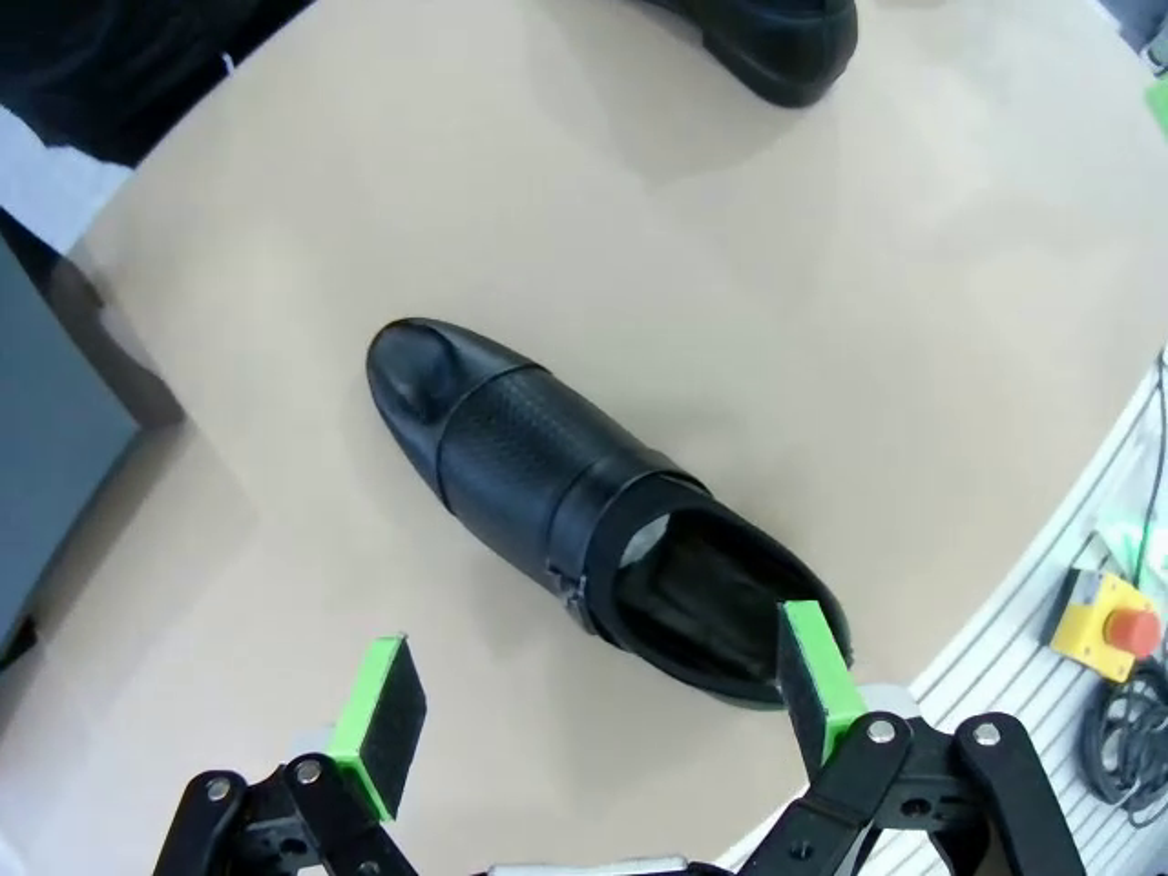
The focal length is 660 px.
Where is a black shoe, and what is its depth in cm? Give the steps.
Position in the image: (659, 570)
Opposite edges: (545, 586), (651, 449)
Size in the image = √((651 − 545)² + (586 − 449)²) = 173 px
Real size ≈ 7.3 cm
Distance = focal length × real size ÷ size in the image = 660 × 7.3 ÷ 173 = 27.8 cm
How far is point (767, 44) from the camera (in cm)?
29.8
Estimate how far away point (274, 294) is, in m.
0.356
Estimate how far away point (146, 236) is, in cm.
36.2
